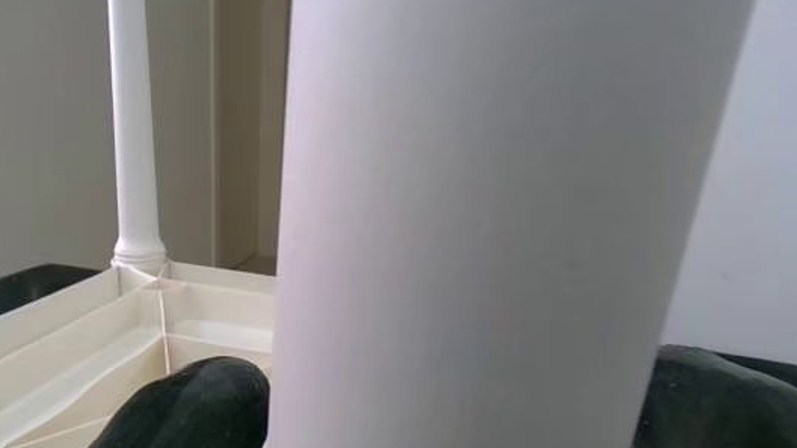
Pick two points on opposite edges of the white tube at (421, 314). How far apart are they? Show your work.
Actual size ~ 4.3 cm
Opposite edges: (278, 307), (659, 327)
Size in pixels = sqrt((659 - 278)**2 + (327 - 307)**2) = 382 px
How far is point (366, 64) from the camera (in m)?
0.057
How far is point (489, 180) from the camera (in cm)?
5.6
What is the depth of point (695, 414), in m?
0.076
